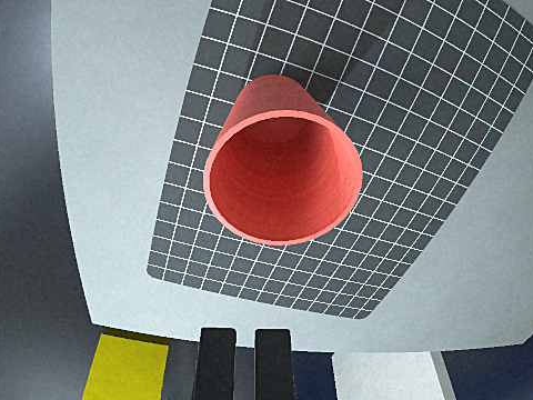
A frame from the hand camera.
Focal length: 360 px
Left of the end effector or right of it, where's the cup?
=> From the hand's current position, the cup is to the right.
Give me the range from the camera to the cup. Report lengths in inches.
=> The depth at the cup is 9.5 inches.
How much reach is still needed along the approach axis to get level with point (352, 168) (inches)?
=> The along-axis distance from the fingertips to point (352, 168) works out to 3.6 inches.
In gripper-forward terms, how far away is point (250, 191) from the tips (inches)?
=> Ignoring sideways offset, point (250, 191) is ahead of the fingertips along the approach axis by 4.8 inches.
Ignoring left-right and up-down, how far ahead of the fingers along the tool axis is point (465, 157) (inches)?
=> Depth-wise, along the approach, point (465, 157) lies in front of the fingers by 7.3 inches.
Sideways distance, fingertips to point (465, 157) (inches)?
=> Measured left/right from the fingertips, point (465, 157) sits 7.4 inches right.
